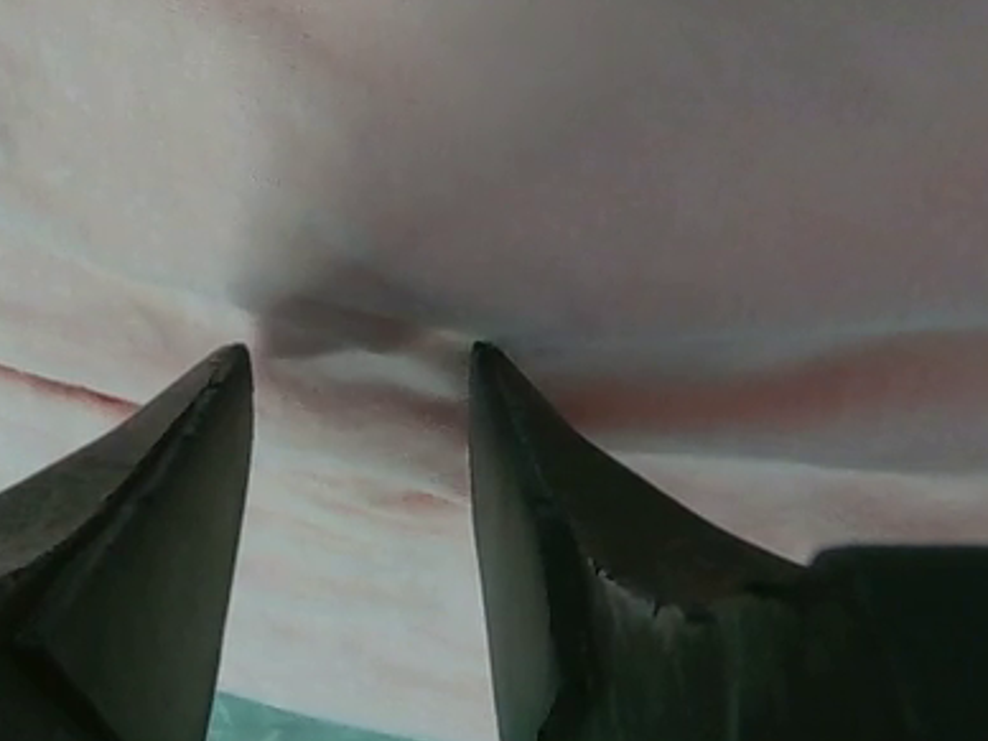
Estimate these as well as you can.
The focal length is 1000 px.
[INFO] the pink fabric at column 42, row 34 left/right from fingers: 1.6 in left
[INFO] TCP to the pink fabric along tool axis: 0.9 in
